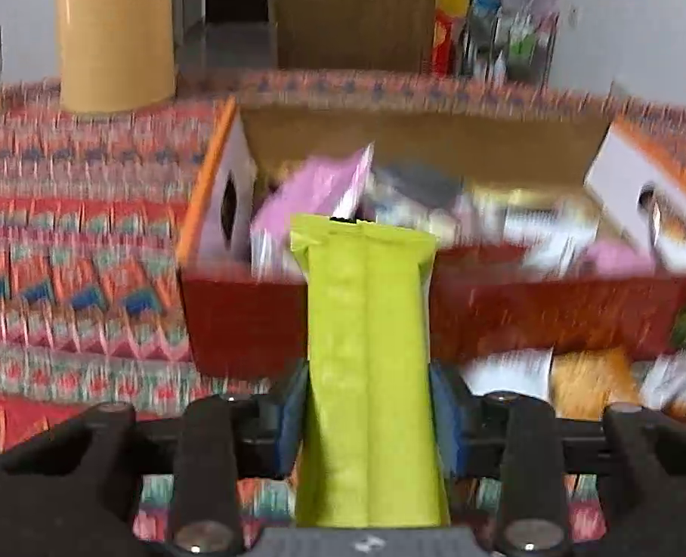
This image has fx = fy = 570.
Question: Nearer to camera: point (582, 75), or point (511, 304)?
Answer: Point (511, 304)

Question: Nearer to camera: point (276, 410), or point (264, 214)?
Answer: Point (276, 410)

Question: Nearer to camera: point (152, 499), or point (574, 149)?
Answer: Point (152, 499)

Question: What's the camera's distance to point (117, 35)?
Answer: Approx. 21.3 inches

